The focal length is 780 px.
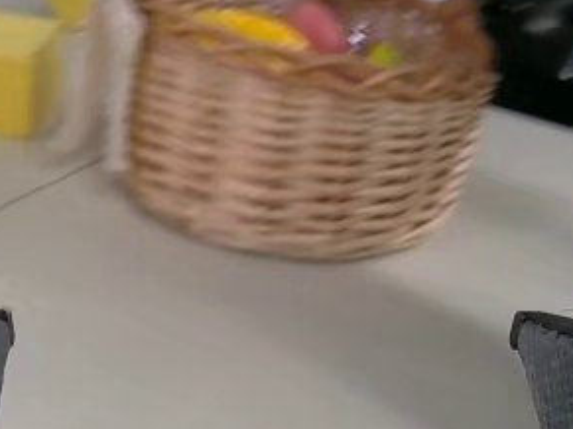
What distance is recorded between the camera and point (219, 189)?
374 millimetres

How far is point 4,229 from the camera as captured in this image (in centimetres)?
37.3

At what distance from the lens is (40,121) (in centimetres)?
47.1

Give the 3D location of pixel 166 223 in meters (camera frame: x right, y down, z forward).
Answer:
(-0.065, 0.005, 0.414)

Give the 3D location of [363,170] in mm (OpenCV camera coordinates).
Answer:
(35, -20, 375)

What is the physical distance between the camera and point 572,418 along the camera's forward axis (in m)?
0.093

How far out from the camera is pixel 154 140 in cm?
38.0

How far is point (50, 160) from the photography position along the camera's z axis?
17.46 inches

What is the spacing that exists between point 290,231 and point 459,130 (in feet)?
0.322

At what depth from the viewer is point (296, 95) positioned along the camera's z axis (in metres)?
0.349

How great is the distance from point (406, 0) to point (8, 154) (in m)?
0.254

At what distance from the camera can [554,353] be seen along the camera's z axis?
0.321ft

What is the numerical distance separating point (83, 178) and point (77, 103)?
0.141 ft

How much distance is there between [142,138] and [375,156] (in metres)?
0.113

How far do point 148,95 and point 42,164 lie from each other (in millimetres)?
101

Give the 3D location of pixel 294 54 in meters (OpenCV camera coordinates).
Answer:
(0.003, -0.068, 0.342)

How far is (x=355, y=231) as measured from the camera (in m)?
0.394
